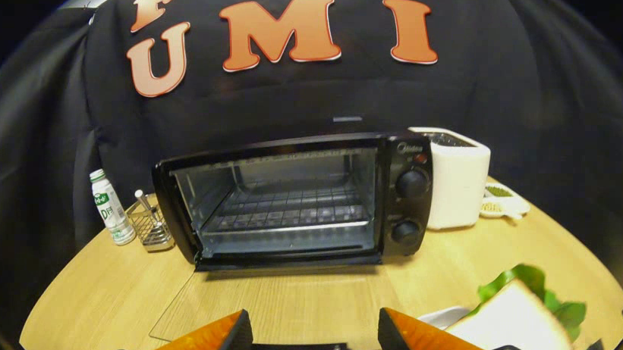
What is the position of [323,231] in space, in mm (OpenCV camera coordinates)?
(17, 88, 332)

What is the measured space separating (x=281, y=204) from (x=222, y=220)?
4.16 inches

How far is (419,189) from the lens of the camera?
0.825 ft

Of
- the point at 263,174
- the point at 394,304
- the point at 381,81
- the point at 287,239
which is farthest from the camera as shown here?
the point at 381,81

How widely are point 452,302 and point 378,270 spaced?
0.12 m

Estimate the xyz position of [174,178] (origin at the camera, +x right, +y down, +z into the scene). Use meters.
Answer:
(-0.169, -0.001, 0.275)

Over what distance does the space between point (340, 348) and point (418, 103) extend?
2.330 feet

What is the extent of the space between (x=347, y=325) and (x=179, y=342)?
0.20 m

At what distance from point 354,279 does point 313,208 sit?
0.500ft

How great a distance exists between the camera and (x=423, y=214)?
0.27m

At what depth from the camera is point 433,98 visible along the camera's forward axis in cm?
65.1

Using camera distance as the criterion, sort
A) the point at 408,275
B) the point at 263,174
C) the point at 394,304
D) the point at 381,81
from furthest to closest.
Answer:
the point at 381,81 → the point at 263,174 → the point at 408,275 → the point at 394,304

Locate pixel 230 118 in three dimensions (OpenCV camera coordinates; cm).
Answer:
(-24.0, -20.2, 70.5)

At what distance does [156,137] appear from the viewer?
0.74 meters

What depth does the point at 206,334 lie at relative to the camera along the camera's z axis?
0.305 ft

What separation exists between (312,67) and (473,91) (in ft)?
1.64

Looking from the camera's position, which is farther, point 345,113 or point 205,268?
point 345,113

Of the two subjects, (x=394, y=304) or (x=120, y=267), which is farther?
(x=120, y=267)

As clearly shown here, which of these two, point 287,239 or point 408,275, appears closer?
point 408,275

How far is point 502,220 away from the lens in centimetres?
36.7

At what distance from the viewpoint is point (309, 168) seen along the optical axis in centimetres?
49.6

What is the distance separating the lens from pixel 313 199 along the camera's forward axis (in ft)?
1.43

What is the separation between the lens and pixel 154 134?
733mm
